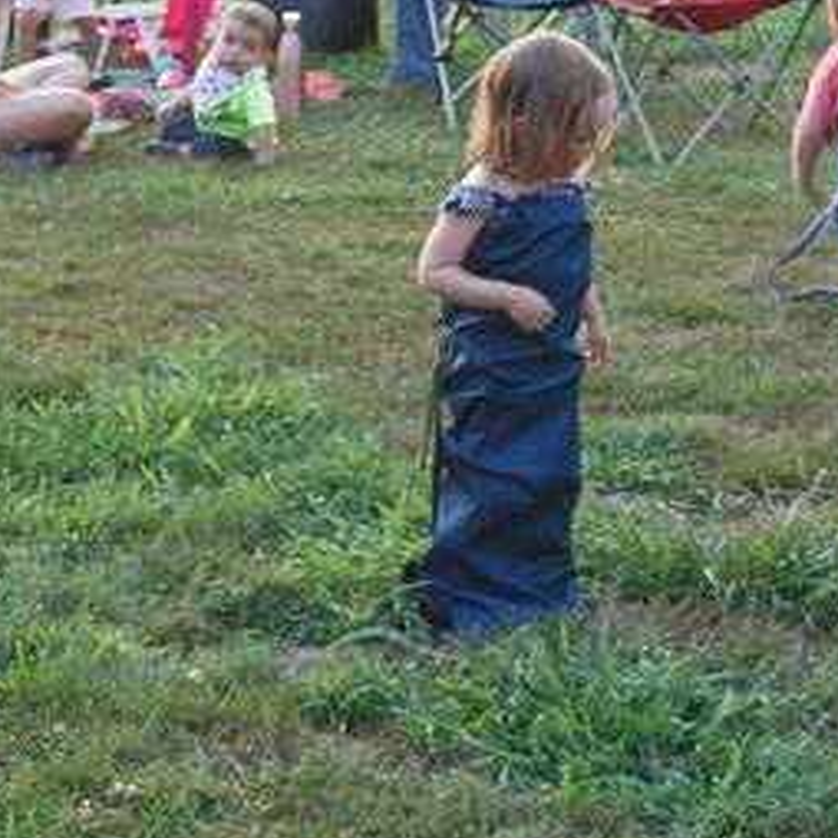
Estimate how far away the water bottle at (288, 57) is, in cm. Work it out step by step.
Opposite edges: (291, 11), (291, 116)
Actual size ≈ 36.2 cm
Size in the image = 116 - 11 = 105 px
Focal length ≈ 2680 px
Depth = focal length × actual size / size in the image = 2680 × 36.2 / 105 = 924.0 cm
